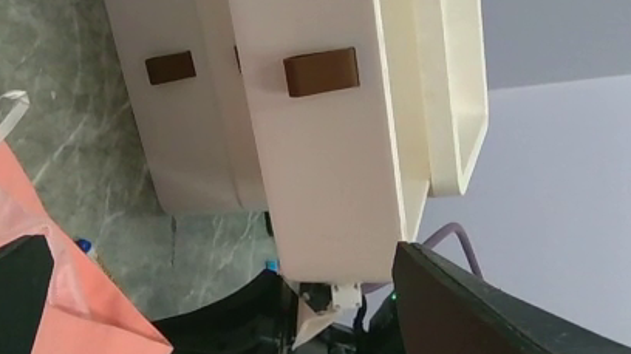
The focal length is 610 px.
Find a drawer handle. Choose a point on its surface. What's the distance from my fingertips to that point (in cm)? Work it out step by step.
Where the fingertips would meet: pixel (219, 252), depth ≈ 14.9 cm
Drawer handle: pixel (324, 71), depth ≈ 30.9 cm
Ahead = object depth − fingertip depth = 30.9 − 14.9 = 16.0 cm
Right of the fingertips ≈ 4.7 cm
Down from the fingertips ≈ -7.3 cm
Straight-line distance = √(ahead² + right² + down²) = √(16.0² + 4.7² + (-7.3)²) = 18.2 cm
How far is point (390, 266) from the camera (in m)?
0.345
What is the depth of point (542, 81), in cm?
104.4
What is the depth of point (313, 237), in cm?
35.5
